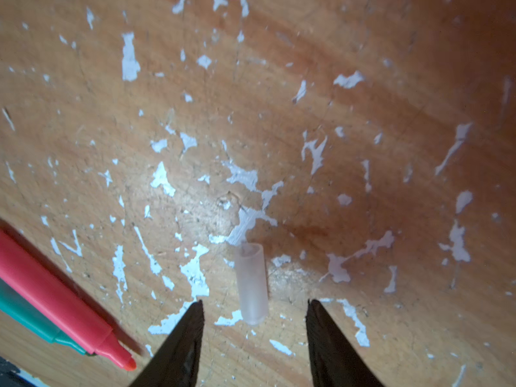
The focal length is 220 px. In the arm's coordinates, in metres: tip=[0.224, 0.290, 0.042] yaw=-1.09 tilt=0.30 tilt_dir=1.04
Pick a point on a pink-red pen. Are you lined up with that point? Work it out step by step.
Pink-red pen: at (42, 285)
Where the gripper would land: (260, 276)
Error right in the picture ≈ -0.133 m
Error up in the picture ≈ -0.014 m
Picture right, in the arm's axes = (cos(yaw), sin(yaw)) = (cos(-1.09), sin(-1.09)) = (0.462, -0.887)
Picture up, in the arm's axes = (-sin(yaw), cos(yaw)) = (0.887, 0.462)
Move = error right × picture right + error up × picture up = -0.133 × (0.462, -0.887) + (-0.014) × (0.887, 0.462) = (-0.074, 0.112) m
New position = tip + move = (0.224, 0.290) + (-0.074, 0.112) = (0.150, 0.402) m
Distance to move = √((-0.074)² + 0.112²) = 0.134 m
Lined up (within 0.02 m)? 0.134 ≥ 0.02, so no
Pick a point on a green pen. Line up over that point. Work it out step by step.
Green pen: at (2, 296)
Where the gripper would land: (260, 276)
Error right in the picture ≈ -0.160 m
Error up in the picture ≈ -0.021 m
Picture right, in the arm's axes = (cos(yaw), sin(yaw)) = (cos(-1.09), sin(-1.09)) = (0.462, -0.887)
Picture up, in the arm's axes = (-sin(yaw), cos(yaw)) = (0.887, 0.462)
Move = error right × picture right + error up × picture up = -0.160 × (0.462, -0.887) + (-0.021) × (0.887, 0.462) = (-0.093, 0.132) m
New position = tip + move = (0.224, 0.290) + (-0.093, 0.132) = (0.131, 0.422) m
Distance to move = √((-0.093)² + 0.132²) = 0.161 m
Lined up to begin with (within 0.02 m)? 0.161 ≥ 0.02, so no
